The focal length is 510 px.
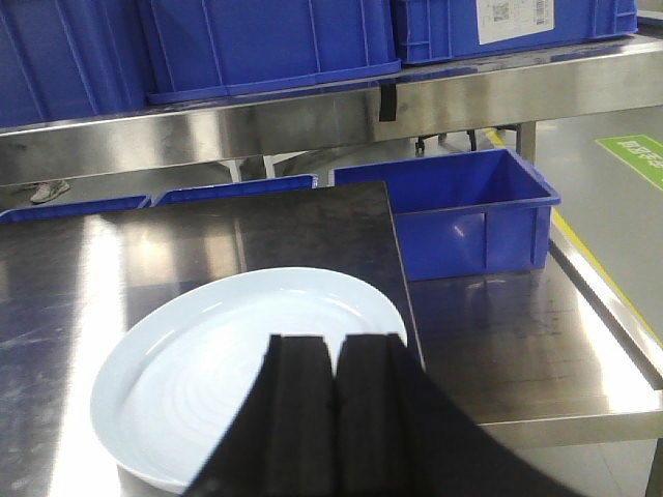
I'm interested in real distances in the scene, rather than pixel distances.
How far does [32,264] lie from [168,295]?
192 millimetres

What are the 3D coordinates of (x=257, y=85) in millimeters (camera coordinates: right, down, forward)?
(-98, -191, 674)

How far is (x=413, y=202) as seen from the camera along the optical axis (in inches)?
51.58

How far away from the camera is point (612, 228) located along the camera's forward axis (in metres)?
1.95

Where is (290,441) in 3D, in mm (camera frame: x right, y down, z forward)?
(-7, 33, 84)

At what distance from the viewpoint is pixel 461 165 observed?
50.49 inches

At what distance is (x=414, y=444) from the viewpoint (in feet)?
0.26

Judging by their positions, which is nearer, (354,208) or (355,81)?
(354,208)

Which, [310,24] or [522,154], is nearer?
[310,24]

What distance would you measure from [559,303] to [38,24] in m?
0.94

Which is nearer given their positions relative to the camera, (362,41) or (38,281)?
(38,281)

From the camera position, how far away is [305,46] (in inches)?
26.20

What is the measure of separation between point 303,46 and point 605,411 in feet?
2.15

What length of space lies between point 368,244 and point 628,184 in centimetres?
218.3

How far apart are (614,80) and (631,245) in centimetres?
149.2

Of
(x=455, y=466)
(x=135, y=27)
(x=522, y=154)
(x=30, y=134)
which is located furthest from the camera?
(x=522, y=154)

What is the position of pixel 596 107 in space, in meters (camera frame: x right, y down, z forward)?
(0.274, -0.132, 0.551)

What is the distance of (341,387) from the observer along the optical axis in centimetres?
9.8

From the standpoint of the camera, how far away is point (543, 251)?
1108 mm

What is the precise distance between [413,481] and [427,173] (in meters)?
1.25

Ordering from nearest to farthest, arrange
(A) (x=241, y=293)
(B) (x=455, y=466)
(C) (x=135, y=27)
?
(B) (x=455, y=466), (A) (x=241, y=293), (C) (x=135, y=27)

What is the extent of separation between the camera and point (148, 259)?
0.49 m

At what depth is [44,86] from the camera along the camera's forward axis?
23.38 inches
